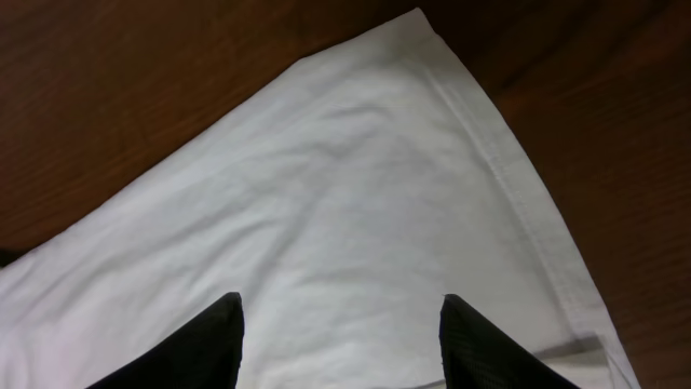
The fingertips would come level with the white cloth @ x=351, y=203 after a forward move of 12.8 cm.
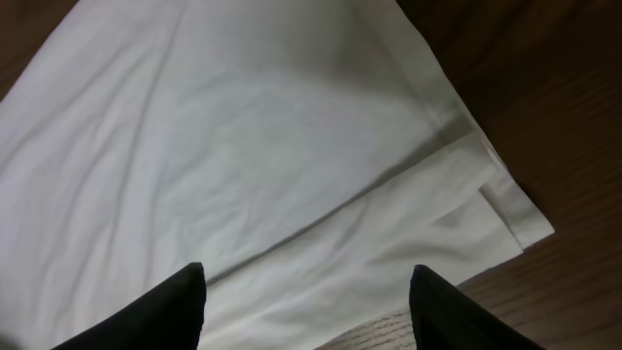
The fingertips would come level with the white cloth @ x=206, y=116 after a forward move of 16.0 cm.
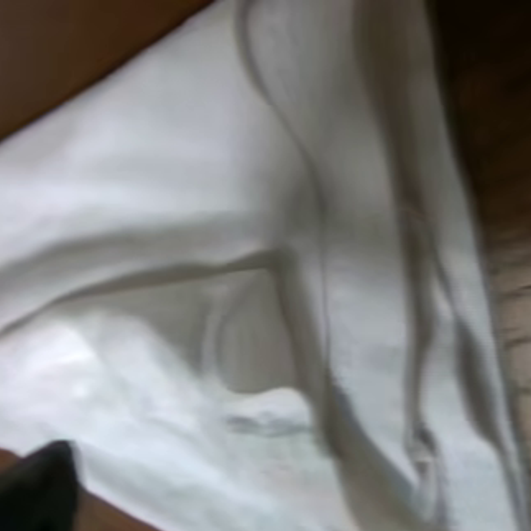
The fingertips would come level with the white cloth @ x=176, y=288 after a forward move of 6.3 cm.
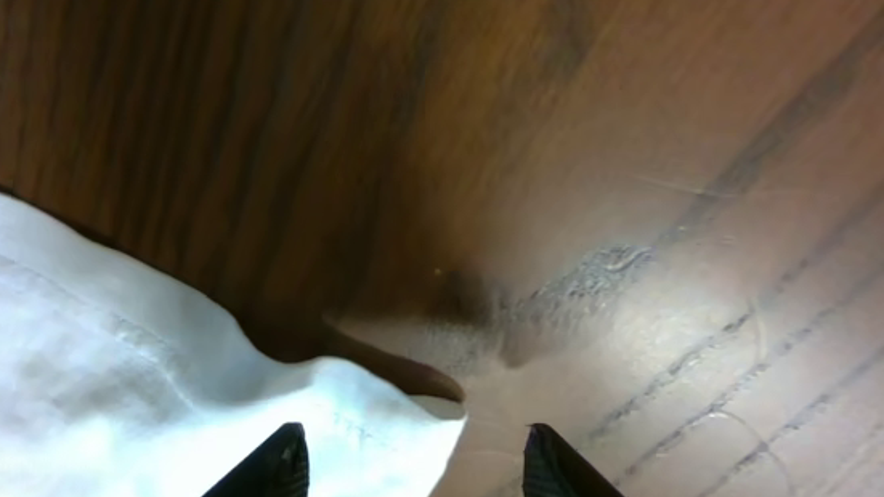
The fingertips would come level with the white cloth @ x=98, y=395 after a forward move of 2.6 cm.
